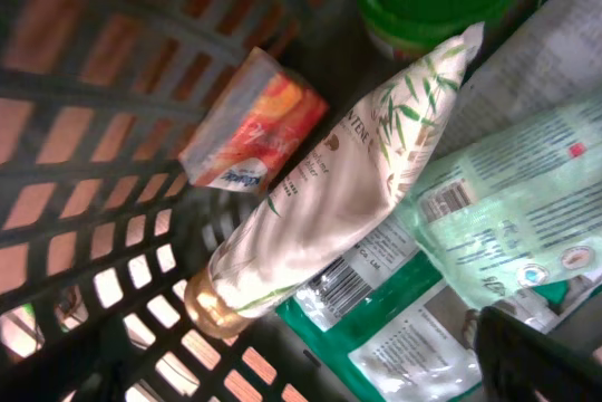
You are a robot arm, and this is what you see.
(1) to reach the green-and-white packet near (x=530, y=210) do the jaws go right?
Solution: yes
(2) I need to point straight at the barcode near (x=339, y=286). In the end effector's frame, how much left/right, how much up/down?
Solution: The gripper should go 2.3 centimetres to the right and 7.3 centimetres down.
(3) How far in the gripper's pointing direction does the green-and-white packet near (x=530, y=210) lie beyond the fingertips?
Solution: Roughly 7.2 centimetres.
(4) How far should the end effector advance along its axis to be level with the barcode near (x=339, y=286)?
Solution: 10.7 centimetres or so.
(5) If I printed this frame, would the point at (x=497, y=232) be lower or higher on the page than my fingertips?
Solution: In the frame, the point at (x=497, y=232) appears higher than the fingertips.
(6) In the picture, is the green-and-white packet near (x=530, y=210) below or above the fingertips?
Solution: The green-and-white packet near (x=530, y=210) appears above the fingertips in the picture.
